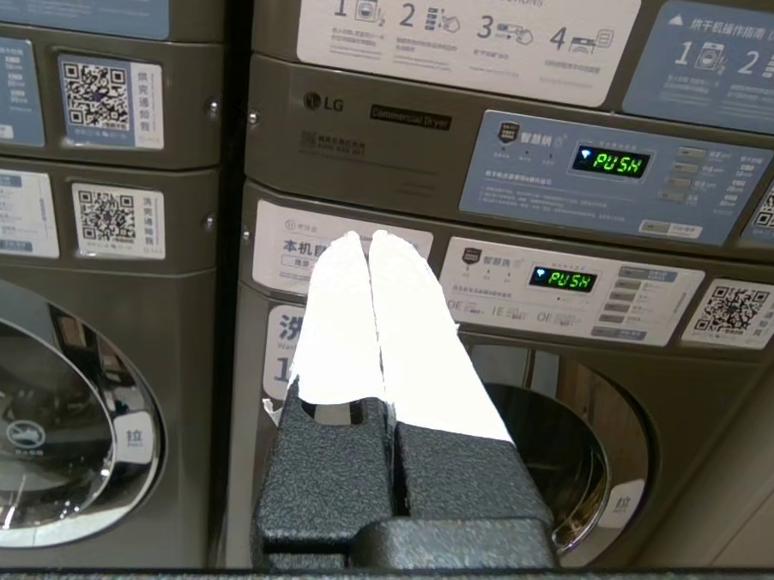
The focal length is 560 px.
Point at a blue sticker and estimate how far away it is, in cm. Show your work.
Position in the image: (743, 70)
Opposite edges: (744, 129), (761, 13)
Size in the image = √((761 - 744)² + (129 - 13)²) = 117 px
True size ≈ 10.0 cm
Depth = focal length · true size / size in the image = 560 · 10.0 / 117 = 47.9 cm
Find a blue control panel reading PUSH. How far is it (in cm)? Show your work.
Position in the image: (560, 173)
Opposite edges: (471, 160), (747, 200)
Size in the image = √((747 - 471)² + (200 - 160)²) = 279 px
True size ≈ 28.6 cm
Depth = focal length · true size / size in the image = 560 · 28.6 / 279 = 57.4 cm
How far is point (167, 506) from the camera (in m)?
0.896
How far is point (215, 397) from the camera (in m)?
0.816
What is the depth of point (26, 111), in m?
0.555
